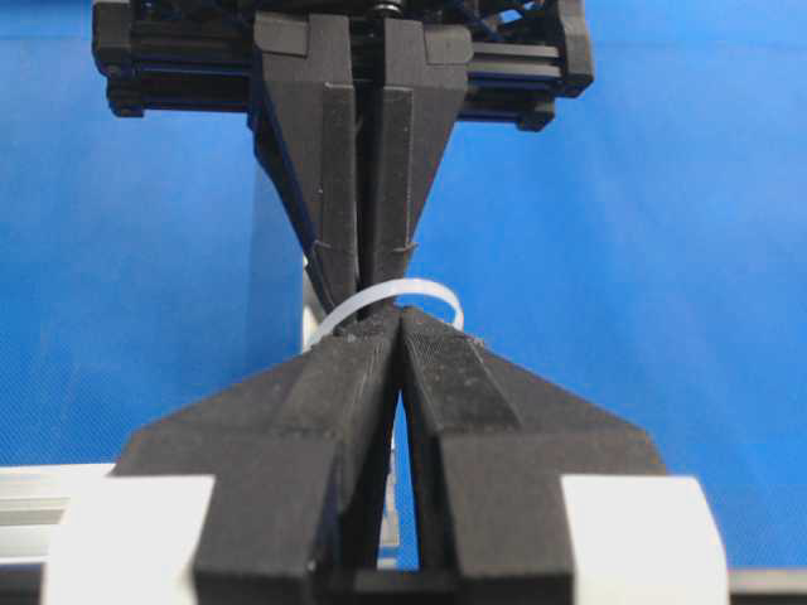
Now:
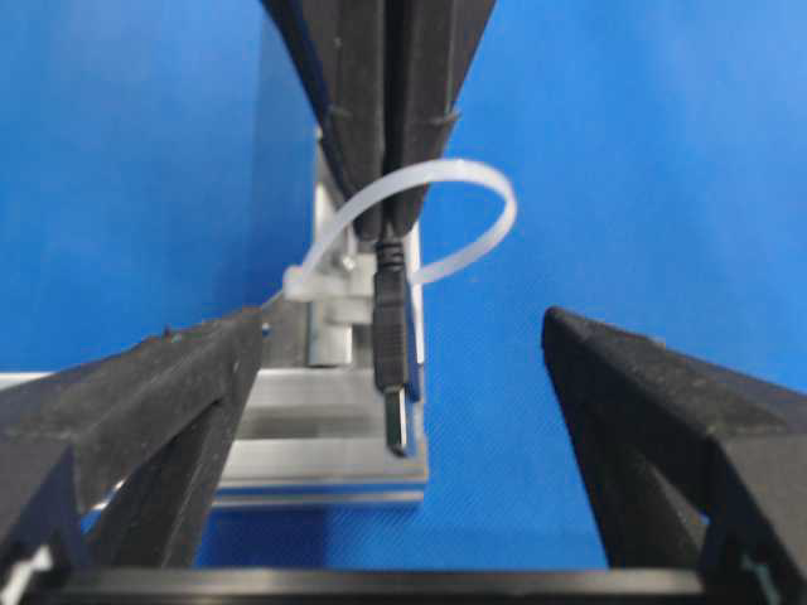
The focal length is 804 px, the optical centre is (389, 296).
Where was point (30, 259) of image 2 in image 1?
[65, 380]
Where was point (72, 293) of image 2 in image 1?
[100, 406]
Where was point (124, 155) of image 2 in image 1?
[144, 296]
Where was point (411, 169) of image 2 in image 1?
[380, 286]
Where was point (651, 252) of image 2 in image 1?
[580, 364]
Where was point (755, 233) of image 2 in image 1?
[665, 347]
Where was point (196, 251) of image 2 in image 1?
[204, 371]
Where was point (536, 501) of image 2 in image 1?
hidden
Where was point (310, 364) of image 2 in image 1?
hidden
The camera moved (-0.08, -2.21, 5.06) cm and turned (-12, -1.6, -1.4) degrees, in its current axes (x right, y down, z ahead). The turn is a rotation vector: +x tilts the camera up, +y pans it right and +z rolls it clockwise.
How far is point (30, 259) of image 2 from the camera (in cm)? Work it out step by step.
Same point in image 1: (65, 380)
Lens distortion: small
Corrected for the turn = (65, 380) rotated by (12, 1.6, 1.4) degrees = (91, 203)
Parallax in x = 91 − 30 = 61 px
Pixels from centre = 91 − 389 = -298 px
Depth = (focal length × move right − pixels from centre × move ahead) / parallax = (804 × (-0.08) − (-298) × 5.06) / 61 = (-64.32 − (-1507.88)) / 61 = 1443.56 / 61 = 23.7 cm
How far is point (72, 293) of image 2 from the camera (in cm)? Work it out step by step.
Same point in image 1: (100, 406)
Lens distortion: small
Corrected for the turn = (100, 406) rotated by (12, 1.6, 1.4) degrees = (126, 230)
Parallax in y = 230 − 293 = -63 px
Pixels from centre = 230 − 296 = -66 px
Depth = (focal length × move down − pixels from centre × move ahead) / parallax = (804 × (-2.21) − (-66) × 5.06) / (-63) = (-1776.84 − (-333.96)) / (-63) = -1442.88 / (-63) = 22.9 cm
